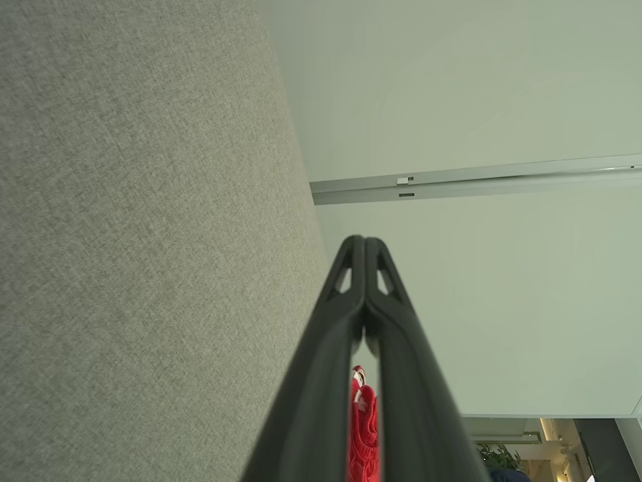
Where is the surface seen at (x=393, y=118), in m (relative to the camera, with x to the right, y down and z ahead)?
(0.136, -0.226, 0.643)

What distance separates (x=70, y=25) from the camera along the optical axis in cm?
13.7

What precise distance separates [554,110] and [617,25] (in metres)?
0.145

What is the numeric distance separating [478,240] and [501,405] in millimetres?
724

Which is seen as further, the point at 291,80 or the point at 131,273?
the point at 291,80

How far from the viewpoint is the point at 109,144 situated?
0.510ft

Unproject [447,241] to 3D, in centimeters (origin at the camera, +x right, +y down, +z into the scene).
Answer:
(30.1, 0.1, 81.8)

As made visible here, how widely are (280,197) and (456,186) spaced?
20.04 inches

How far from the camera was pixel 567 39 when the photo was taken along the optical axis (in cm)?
49.2

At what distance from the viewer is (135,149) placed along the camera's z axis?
16.8 cm

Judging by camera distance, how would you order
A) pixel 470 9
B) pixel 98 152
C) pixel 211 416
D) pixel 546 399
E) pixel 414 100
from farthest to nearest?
pixel 546 399 → pixel 414 100 → pixel 470 9 → pixel 211 416 → pixel 98 152

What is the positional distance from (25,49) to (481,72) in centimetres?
60.1

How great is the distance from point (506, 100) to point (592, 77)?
5.29 inches

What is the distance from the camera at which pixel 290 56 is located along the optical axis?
23.85 inches

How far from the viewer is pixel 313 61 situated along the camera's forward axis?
604mm

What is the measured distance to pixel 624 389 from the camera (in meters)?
1.015

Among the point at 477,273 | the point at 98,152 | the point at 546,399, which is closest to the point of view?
the point at 98,152

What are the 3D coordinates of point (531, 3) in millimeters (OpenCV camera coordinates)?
(303, -344, 469)

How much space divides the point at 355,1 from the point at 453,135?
0.283 meters

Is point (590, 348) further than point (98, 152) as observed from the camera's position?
Yes

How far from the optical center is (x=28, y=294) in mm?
126

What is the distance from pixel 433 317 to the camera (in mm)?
983

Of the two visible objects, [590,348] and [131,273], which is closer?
[131,273]
